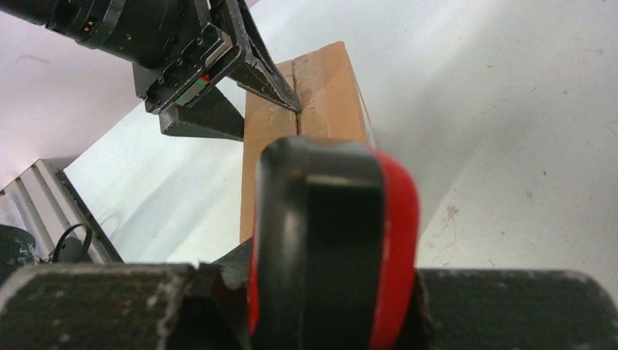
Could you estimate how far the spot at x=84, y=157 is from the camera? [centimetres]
around 49.6 cm
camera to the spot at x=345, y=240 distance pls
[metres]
around 0.049 m
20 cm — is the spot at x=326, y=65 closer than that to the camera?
no
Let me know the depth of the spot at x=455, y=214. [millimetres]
around 300 mm
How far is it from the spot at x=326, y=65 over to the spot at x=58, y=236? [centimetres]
around 42.8 cm
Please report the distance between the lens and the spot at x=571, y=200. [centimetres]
around 28.0 cm
